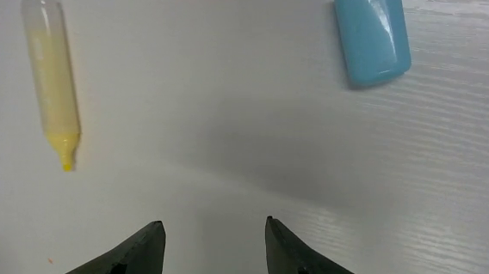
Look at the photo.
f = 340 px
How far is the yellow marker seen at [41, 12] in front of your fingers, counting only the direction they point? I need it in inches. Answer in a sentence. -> It's 5 inches.
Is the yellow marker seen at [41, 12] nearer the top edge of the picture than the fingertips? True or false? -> True.
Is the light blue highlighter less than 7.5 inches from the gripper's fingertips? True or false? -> True
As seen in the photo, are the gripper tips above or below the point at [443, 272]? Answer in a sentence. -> The gripper tips appear above the point at [443, 272] in the photo.
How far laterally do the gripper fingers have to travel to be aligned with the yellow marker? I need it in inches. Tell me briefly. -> Best guess: 4 inches left.
